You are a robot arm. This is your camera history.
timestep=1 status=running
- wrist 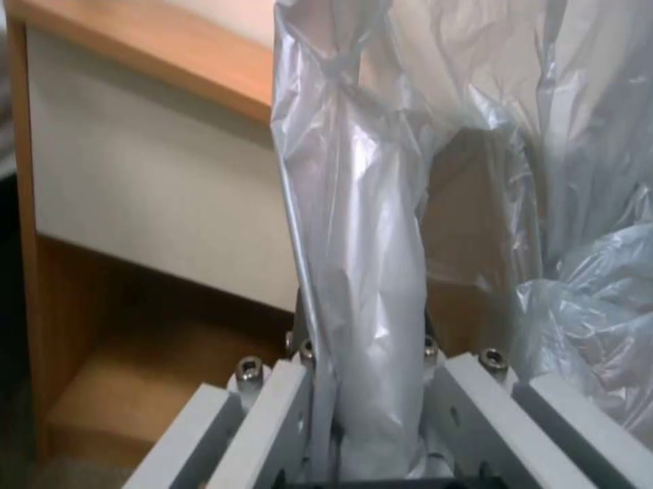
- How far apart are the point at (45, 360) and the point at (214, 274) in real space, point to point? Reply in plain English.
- The vector from the point at (45, 360) to the point at (214, 274) has a length of 24 cm.
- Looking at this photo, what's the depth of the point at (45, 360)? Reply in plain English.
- From the lens, the point at (45, 360) is about 40 cm away.
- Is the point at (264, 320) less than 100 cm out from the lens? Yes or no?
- Yes
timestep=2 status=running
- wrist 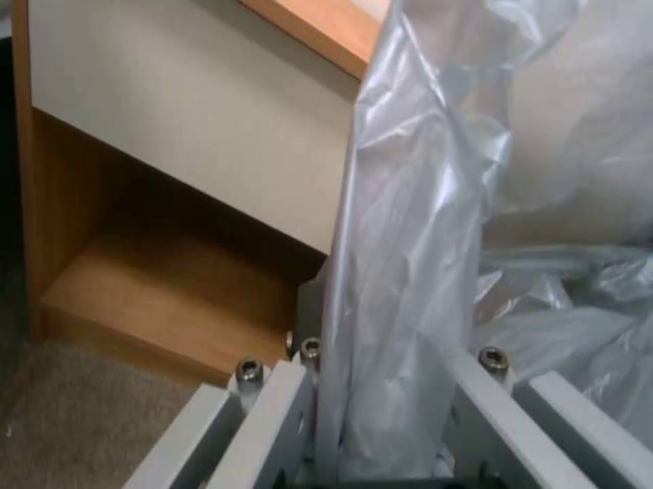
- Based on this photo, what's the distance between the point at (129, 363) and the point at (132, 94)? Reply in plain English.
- Going straight from the point at (129, 363) to the point at (132, 94) covers 32 cm.
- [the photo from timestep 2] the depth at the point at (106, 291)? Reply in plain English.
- The point at (106, 291) lies at roughly 48 cm from the camera.
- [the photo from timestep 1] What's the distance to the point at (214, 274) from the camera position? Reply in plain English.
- The estimated depth of the point at (214, 274) from the camera is 36 cm.
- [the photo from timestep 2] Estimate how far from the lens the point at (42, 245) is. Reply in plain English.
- Relative to the camera, the point at (42, 245) sits at a depth of 40 cm.
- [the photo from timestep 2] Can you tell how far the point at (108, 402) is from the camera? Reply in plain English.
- Seen from the camera, the point at (108, 402) lies at a depth of 45 cm.
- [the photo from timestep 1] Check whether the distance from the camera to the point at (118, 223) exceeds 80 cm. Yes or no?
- No
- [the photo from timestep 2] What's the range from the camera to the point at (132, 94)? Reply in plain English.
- The photo places the point at (132, 94) at a depth of 31 cm.
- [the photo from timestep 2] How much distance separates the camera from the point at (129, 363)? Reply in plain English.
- The depth of the point at (129, 363) is 49 cm.
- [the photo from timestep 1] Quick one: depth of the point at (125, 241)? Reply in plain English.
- The point at (125, 241) sits 34 cm from the camera.
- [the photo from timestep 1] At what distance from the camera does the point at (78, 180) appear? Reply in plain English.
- The depth of the point at (78, 180) is 32 cm.
